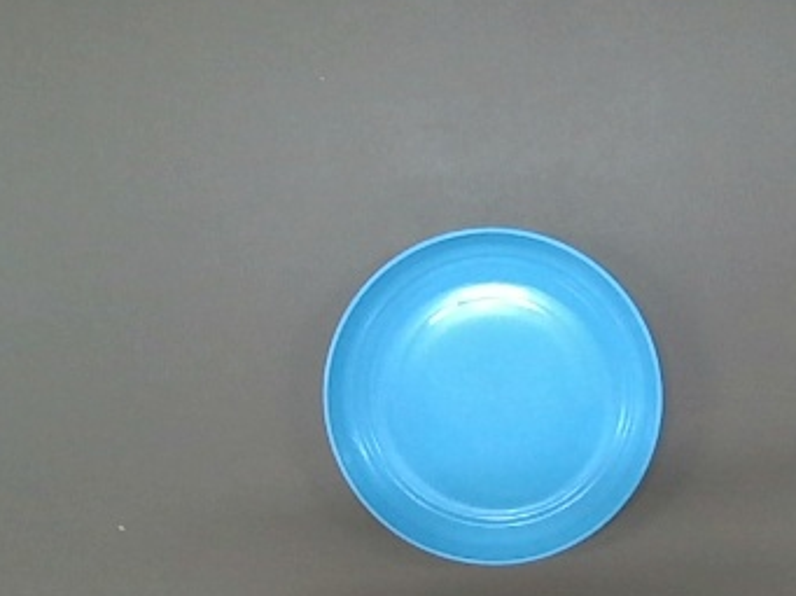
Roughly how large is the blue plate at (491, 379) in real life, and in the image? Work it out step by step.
True span ≈ 19.9 cm
Edge pixels: (325, 397), (661, 397)
Span in the image = 661 - 325 = 336 px
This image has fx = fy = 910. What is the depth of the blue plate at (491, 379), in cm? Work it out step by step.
Depth = focal length × true span / span in the image = 910 × 19.9 / 336 = 53.9 cm
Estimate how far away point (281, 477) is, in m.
0.564
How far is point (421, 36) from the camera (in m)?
0.534
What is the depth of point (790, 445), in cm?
55.2
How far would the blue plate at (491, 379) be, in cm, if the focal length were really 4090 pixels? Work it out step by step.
Depth = focal length × true span / span in the image = 4090 × 19.9 / 336 = 242.2 cm
